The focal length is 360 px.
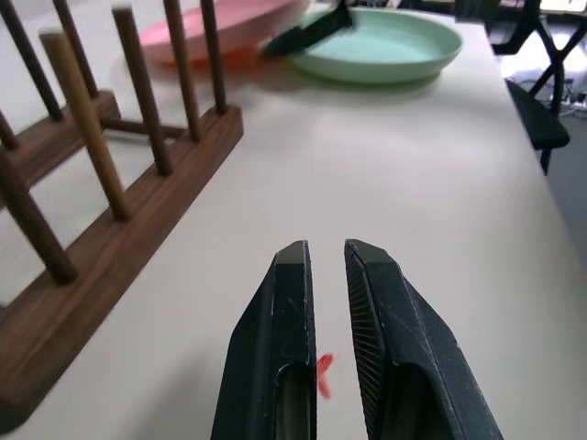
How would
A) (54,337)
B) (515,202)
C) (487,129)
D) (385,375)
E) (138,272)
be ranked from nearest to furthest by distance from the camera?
(385,375) < (54,337) < (138,272) < (515,202) < (487,129)

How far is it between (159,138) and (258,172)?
0.066m

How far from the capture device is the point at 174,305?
159 millimetres

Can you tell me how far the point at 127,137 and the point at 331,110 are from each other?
0.161 m

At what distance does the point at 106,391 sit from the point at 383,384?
0.113 m

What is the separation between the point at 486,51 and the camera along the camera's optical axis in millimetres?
415

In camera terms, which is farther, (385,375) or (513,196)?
(513,196)

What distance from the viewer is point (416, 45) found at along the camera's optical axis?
1.365 ft

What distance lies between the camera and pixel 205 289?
16.5cm

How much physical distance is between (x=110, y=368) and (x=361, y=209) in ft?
0.473

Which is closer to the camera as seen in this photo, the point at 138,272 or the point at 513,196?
the point at 138,272

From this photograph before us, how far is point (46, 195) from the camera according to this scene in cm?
21.6

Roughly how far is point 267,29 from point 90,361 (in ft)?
0.914

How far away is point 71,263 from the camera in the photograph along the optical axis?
0.498 feet

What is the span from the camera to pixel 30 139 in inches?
9.07

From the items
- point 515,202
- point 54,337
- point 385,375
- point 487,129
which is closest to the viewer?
point 385,375

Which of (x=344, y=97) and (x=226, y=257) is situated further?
(x=344, y=97)

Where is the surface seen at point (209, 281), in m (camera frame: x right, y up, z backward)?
(-0.039, -0.028, -0.169)

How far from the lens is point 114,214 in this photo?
173 millimetres

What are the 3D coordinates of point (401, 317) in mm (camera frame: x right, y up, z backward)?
(20, -18, -67)

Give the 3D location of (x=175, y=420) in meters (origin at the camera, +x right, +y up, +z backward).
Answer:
(-0.041, -0.068, -0.123)

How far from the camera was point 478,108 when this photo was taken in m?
0.312

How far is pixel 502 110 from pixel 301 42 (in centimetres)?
18.2
